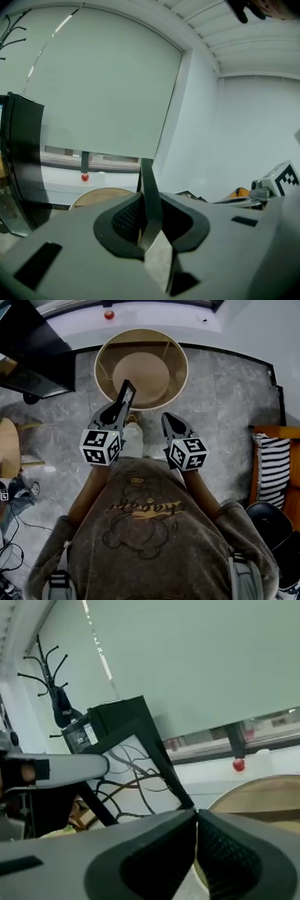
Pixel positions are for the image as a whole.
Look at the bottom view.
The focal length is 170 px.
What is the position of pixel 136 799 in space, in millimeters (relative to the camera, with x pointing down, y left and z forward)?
(66, 20, 237)

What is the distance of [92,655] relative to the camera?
1.488 meters

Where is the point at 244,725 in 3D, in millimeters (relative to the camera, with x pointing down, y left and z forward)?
(-172, -697, 1158)

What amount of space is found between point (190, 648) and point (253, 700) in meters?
0.499

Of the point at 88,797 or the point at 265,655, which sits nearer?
the point at 88,797

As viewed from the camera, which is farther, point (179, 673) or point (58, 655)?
point (58, 655)

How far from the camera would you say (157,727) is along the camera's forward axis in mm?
1366

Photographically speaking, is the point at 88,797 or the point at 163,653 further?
the point at 163,653

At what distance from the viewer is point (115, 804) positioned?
231 millimetres

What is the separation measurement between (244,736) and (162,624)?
96.7 cm

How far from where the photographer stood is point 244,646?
728 mm

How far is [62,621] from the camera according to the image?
158.9cm

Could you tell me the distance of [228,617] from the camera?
707 mm

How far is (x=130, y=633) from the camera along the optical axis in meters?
1.140

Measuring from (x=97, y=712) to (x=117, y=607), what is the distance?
0.931m

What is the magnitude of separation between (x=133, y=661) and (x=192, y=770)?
0.943 meters

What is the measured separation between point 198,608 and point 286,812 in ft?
4.021

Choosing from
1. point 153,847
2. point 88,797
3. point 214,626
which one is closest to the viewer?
point 153,847

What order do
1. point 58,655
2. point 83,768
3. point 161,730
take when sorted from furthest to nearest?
point 58,655
point 161,730
point 83,768

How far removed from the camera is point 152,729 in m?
1.093

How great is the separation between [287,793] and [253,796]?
0.550ft

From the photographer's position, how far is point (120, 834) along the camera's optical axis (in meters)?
0.081

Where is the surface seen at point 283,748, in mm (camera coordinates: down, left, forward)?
(15, -847, 906)
